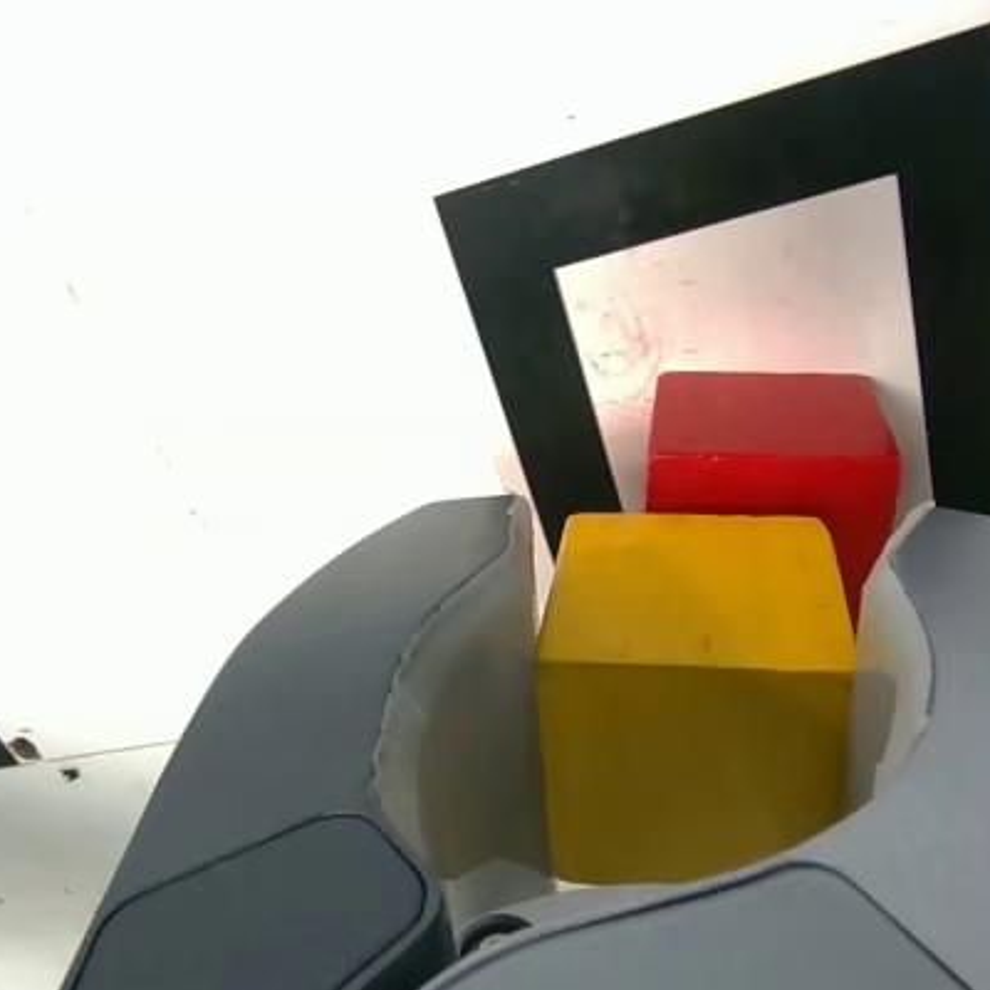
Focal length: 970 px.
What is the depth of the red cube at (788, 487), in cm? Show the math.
Real size ≈ 3.9 cm
Edge pixels: (650, 470), (898, 501)
Apparent size = √((898 − 650)² + (501 − 470)²) = 250 px
Distance from the camera = focal length × real size ÷ apparent size = 970 × 3.9 ÷ 250 = 15.1 cm
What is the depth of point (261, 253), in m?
0.187
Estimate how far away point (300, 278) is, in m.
0.188
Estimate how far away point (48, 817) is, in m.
0.284
